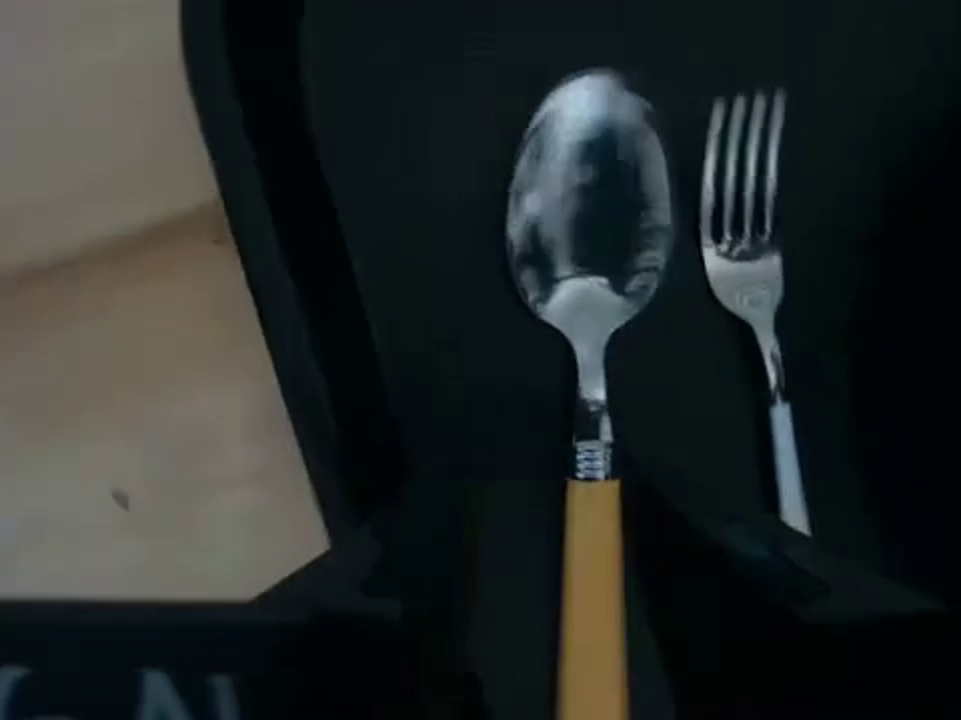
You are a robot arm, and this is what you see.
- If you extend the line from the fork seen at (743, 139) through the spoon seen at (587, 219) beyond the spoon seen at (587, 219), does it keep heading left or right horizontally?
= left
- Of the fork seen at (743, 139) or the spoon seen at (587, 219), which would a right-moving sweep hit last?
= the fork
